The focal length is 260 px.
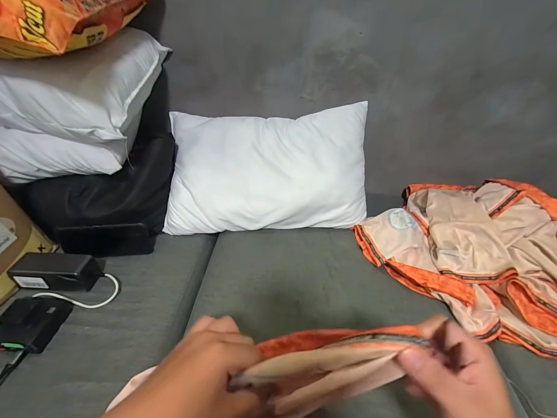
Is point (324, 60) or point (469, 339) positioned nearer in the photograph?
point (469, 339)

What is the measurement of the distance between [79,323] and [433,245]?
70.7 centimetres

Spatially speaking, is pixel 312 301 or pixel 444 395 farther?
pixel 312 301

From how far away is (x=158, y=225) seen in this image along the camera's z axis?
610mm

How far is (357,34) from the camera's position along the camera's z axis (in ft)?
1.933

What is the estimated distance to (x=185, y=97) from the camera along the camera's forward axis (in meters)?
0.671

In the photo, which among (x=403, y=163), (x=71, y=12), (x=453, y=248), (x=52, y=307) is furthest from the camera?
(x=403, y=163)

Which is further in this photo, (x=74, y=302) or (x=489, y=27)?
(x=489, y=27)

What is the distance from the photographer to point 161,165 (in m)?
0.593

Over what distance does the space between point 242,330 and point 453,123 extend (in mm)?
801

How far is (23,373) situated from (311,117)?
712mm

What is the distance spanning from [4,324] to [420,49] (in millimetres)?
941

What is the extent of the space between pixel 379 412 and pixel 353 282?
0.714 ft

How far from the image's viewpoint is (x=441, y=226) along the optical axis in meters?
0.597

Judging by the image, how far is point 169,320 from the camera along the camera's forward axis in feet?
1.502

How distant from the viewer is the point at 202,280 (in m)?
0.543

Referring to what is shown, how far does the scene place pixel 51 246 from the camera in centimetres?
55.9

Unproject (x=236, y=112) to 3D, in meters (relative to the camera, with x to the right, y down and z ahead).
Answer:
(-0.113, -0.259, 0.699)

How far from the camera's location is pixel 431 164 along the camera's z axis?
32.84 inches

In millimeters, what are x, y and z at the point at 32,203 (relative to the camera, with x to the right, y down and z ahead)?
(-510, -11, 543)

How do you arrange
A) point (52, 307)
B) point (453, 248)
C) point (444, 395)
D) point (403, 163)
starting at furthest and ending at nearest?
point (403, 163)
point (453, 248)
point (52, 307)
point (444, 395)

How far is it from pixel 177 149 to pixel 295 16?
1.306ft

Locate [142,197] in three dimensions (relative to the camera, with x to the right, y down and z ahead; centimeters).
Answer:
(-29.1, -2.4, 56.0)
